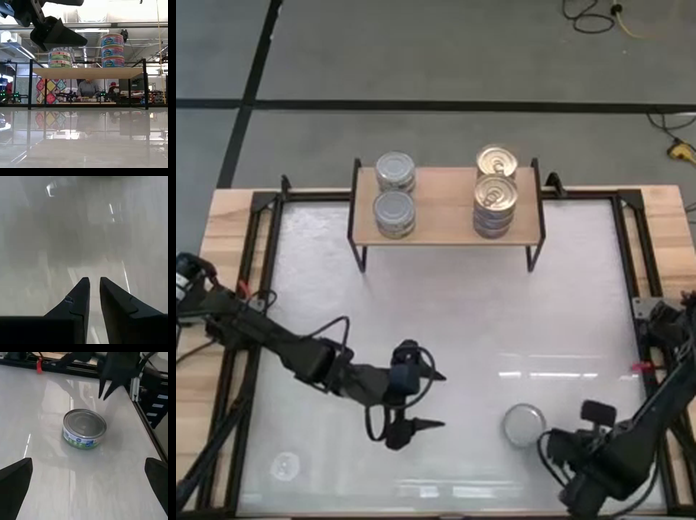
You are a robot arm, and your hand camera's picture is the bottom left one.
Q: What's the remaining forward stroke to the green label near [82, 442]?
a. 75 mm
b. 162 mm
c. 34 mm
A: b
